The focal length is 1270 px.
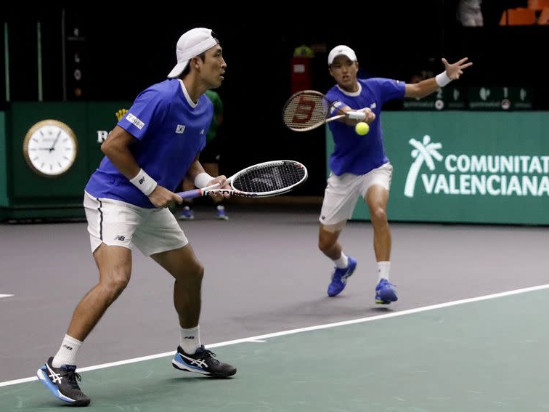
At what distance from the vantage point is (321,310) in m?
9.35

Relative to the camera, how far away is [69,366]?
6344 mm

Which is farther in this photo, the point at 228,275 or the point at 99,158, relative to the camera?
the point at 99,158

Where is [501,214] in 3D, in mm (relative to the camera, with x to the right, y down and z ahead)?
(2688, 103, 15017)

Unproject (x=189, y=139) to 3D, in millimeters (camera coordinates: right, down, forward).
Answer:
(-448, -350, 6706)

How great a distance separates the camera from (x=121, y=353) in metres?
7.74

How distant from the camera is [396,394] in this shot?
6.46 meters

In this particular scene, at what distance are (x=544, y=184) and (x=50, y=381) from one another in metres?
9.48

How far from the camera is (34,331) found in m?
8.52

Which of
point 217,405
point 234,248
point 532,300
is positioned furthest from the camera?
point 234,248

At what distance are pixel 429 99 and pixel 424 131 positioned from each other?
3.01 metres

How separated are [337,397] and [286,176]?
4.68 feet

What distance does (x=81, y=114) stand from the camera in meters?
16.6

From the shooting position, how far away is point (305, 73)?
19533mm

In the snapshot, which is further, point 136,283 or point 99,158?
point 99,158

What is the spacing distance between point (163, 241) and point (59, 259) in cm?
602

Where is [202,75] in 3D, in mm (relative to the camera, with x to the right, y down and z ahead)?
(-379, -692, 6706)

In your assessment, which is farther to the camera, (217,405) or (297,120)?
(297,120)

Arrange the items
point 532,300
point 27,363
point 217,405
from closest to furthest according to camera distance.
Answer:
1. point 217,405
2. point 27,363
3. point 532,300

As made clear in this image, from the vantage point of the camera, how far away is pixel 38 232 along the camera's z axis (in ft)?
50.4

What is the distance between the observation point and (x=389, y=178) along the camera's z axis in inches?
390

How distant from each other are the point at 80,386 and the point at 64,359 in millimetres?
465

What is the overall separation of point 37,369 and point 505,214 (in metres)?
8.78
